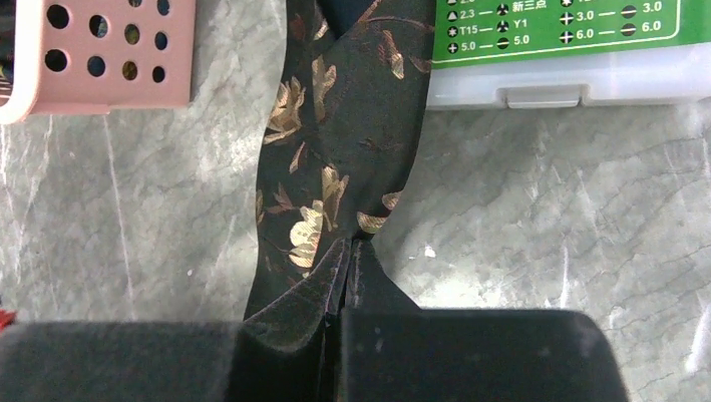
- I want the one farther from the camera, the spot at 318,177 or the spot at 242,99.
= spot at 242,99
- Find the depth of the spot at 696,46. Report lengths in millimeters. Just the number.
= 99
- Say the depth of the spot at 188,40. Report lengths in millimeters. Just the number.
= 206
- does the spot at 121,198 sit closer to the lens than the spot at 368,130 does
(Y/N)
= N
- What's the spatial distance between the spot at 318,177 and the spot at 188,40? Report lengths in millimeters. Just the number.
= 102
- Report the depth value at the spot at 489,289. Report lengths in millimeters. Just the number.
= 171
- What distance is there between the spot at 696,46 and the spot at 121,198? Report lengths in millimeters. Just the number.
= 266
